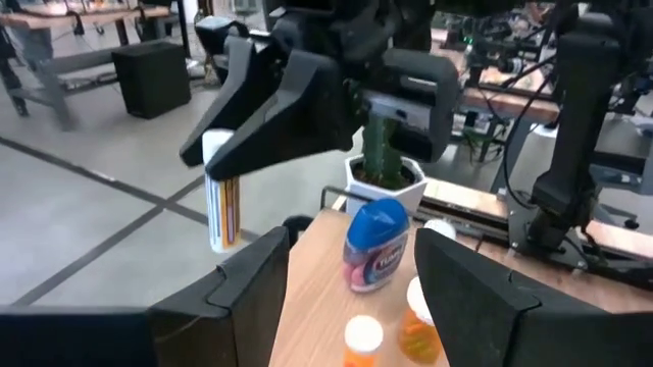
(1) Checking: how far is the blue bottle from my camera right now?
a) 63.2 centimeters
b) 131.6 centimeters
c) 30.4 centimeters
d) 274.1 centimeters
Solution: c) 30.4 centimeters
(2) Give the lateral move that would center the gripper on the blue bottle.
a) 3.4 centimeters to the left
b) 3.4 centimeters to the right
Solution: b) 3.4 centimeters to the right
